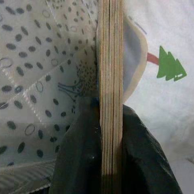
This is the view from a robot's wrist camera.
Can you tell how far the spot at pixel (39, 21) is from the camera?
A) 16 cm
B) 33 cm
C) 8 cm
A) 16 cm
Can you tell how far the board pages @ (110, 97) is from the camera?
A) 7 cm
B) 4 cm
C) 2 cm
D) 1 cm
A) 7 cm
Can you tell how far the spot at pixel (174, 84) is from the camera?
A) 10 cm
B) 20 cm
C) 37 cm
B) 20 cm
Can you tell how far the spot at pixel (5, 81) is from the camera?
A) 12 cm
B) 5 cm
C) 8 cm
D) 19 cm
A) 12 cm
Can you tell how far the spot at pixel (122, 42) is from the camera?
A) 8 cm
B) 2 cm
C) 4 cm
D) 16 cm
A) 8 cm
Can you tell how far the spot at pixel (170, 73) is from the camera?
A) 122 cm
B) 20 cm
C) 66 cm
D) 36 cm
B) 20 cm
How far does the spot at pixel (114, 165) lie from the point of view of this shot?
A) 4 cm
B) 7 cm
B) 7 cm
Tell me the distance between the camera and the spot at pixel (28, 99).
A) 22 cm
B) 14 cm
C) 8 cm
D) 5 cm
B) 14 cm
